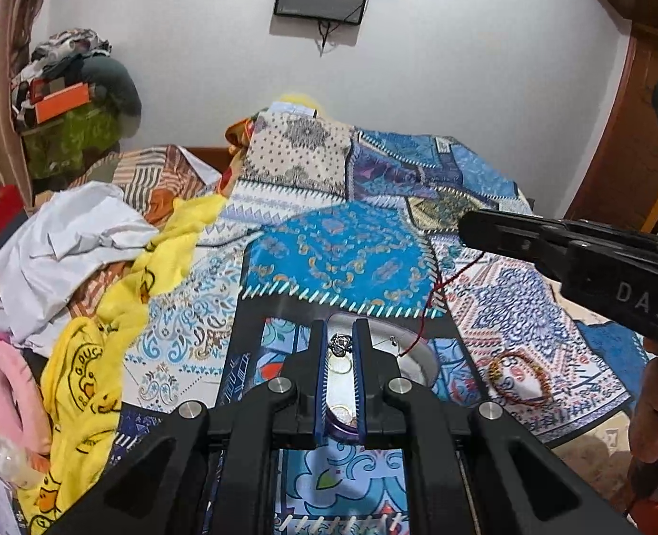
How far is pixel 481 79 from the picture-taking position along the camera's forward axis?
3.894 feet

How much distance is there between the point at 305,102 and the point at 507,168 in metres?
1.334

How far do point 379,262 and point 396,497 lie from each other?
24.9cm

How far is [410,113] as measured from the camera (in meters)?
1.349

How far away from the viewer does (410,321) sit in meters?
0.288

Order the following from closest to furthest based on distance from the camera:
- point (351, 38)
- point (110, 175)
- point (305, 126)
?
point (305, 126), point (110, 175), point (351, 38)

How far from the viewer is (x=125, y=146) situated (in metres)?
1.293

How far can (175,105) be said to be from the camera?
1201mm

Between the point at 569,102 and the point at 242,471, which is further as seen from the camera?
the point at 569,102

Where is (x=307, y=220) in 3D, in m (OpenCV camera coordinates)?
(-0.027, -0.058, 0.359)

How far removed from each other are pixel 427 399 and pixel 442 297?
10.54 inches

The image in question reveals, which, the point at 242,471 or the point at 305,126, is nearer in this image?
the point at 242,471

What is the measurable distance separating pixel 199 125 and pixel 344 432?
5.163 feet

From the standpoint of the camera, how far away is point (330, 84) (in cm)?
123.0

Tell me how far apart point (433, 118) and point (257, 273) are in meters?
1.493

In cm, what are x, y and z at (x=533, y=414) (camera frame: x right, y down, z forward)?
(15.9, 11.8, 16.7)

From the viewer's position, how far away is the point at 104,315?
0.370m

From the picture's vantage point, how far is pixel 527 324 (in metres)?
0.241

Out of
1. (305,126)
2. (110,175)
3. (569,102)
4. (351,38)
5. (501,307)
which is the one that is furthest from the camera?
(569,102)

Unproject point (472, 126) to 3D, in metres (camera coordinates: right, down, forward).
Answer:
(0.814, -0.805, 1.388)

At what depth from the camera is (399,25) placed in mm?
1014

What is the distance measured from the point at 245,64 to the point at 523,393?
1531 millimetres

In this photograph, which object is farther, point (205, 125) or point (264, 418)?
point (205, 125)
